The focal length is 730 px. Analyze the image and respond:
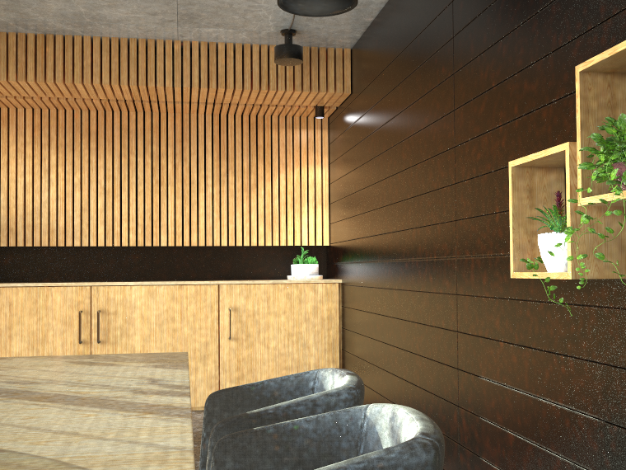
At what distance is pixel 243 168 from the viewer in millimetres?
7971

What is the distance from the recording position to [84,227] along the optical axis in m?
7.64

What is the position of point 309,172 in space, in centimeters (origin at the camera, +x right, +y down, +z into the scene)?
(-4, -69, 809)

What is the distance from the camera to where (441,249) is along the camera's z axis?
180 inches

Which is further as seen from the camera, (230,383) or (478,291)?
(230,383)

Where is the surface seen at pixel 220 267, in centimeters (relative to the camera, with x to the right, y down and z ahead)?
(-102, 36, 806)

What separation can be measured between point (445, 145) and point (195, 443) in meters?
3.10

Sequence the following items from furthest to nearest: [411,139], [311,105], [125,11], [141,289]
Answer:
[311,105], [141,289], [125,11], [411,139]

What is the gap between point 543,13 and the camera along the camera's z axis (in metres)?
3.30

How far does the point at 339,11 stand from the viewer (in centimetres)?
477

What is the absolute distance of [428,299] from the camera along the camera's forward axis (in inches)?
190

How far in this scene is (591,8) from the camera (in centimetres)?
291

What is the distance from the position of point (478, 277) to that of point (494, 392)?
63 cm

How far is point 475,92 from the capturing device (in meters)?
4.06

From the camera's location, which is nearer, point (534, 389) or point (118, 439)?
point (118, 439)

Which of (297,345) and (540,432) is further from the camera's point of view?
(297,345)

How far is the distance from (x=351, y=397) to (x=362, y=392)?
66mm

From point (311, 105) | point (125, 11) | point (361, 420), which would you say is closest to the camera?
point (361, 420)

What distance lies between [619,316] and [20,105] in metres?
6.49

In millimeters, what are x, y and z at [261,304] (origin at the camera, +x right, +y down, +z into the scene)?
(-516, 699, 7316)

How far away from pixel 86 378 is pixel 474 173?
2.31 meters

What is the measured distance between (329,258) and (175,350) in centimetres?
201

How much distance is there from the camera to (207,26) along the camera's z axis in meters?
6.41
